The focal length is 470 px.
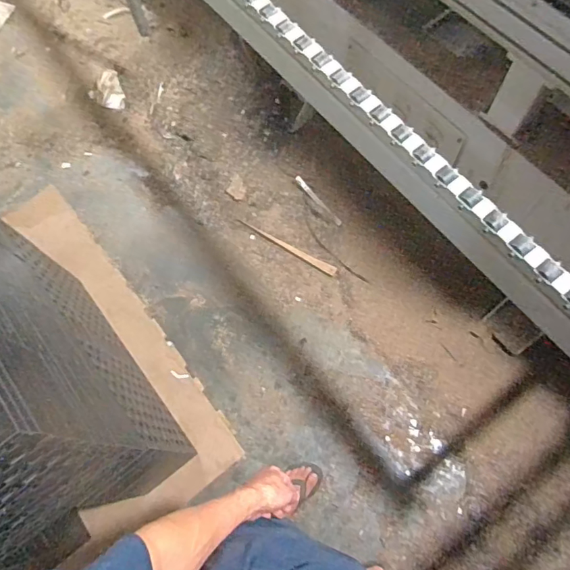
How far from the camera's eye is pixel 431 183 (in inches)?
28.69

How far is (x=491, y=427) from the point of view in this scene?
1495mm

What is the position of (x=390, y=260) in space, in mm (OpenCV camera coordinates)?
(369, -84, 1662)

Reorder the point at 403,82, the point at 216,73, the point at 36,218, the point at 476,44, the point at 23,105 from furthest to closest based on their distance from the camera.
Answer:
the point at 23,105, the point at 216,73, the point at 36,218, the point at 403,82, the point at 476,44

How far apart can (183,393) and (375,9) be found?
1.19m

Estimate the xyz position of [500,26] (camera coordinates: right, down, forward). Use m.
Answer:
(0.445, -0.532, 0.996)

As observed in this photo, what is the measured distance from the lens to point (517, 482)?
1.43 m

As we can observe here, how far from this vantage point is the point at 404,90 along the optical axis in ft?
4.28

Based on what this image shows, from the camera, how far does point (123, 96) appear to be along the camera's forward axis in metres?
1.98

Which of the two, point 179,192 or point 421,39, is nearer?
point 421,39

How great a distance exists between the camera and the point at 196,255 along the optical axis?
5.697ft

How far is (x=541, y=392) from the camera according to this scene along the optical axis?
1526mm

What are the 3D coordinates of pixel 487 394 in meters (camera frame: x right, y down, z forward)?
(0.654, 0.353, 1.509)

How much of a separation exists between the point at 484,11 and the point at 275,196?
0.92 metres

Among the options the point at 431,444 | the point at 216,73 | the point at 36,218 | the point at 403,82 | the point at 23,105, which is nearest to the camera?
the point at 403,82

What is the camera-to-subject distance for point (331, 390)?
1.54 m

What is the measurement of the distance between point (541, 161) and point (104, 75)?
1.74 m

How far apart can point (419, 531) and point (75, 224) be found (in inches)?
58.27

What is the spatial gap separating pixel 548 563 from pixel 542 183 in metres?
1.10

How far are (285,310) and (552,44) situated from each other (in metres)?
1.03

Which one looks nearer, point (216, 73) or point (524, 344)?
point (524, 344)

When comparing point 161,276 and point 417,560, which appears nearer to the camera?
point 417,560

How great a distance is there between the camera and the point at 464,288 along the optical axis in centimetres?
153.5
